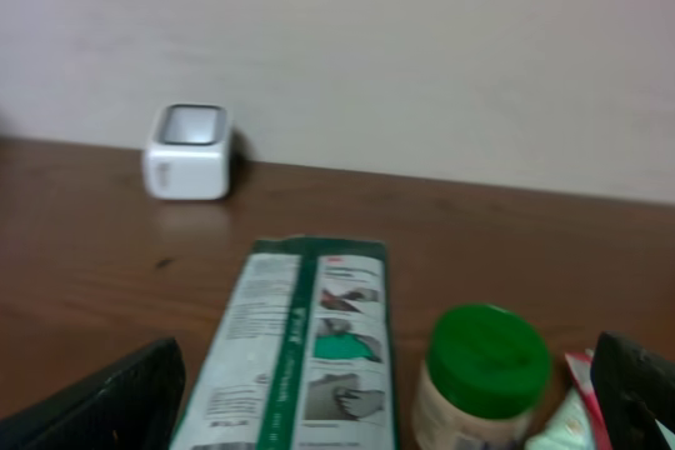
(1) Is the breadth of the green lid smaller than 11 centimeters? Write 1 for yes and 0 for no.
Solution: 1
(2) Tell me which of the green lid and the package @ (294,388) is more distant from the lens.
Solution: The package.
